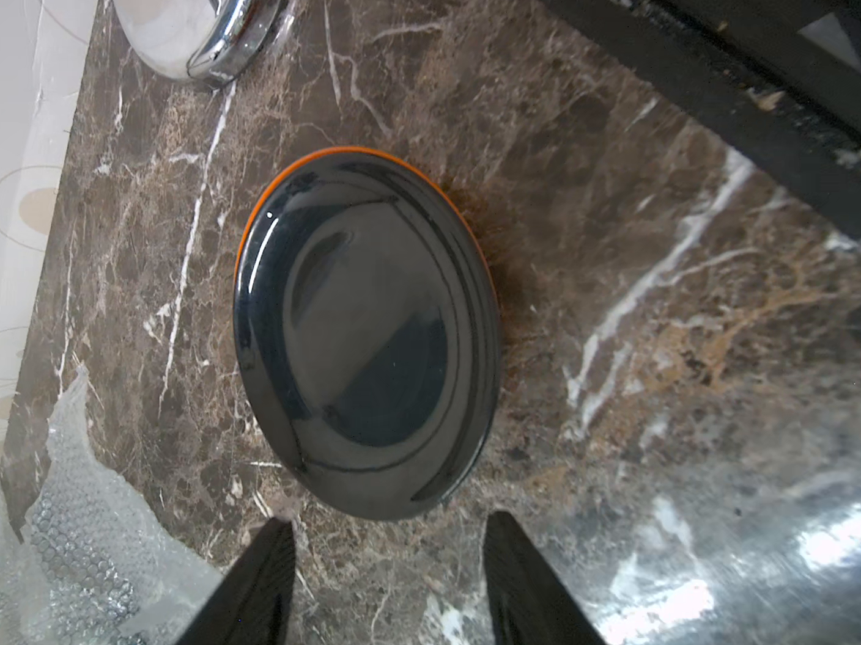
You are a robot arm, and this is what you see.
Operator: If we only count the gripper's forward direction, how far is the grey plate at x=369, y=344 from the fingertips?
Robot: Close to 9.8cm.
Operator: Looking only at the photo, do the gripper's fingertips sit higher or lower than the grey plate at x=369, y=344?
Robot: In the photo, the gripper's fingertips appear lower than the grey plate at x=369, y=344.
